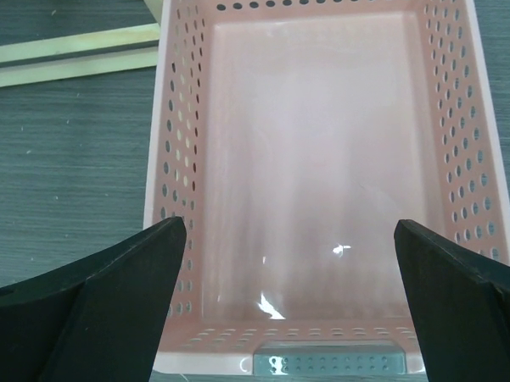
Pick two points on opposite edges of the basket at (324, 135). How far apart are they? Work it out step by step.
True size ~ 21.0 cm
Edges: (148, 175), (504, 175)
Apparent size = 504 - 148 = 356 px
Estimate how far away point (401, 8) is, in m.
0.328
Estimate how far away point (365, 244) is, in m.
0.284
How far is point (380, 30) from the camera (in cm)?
33.1
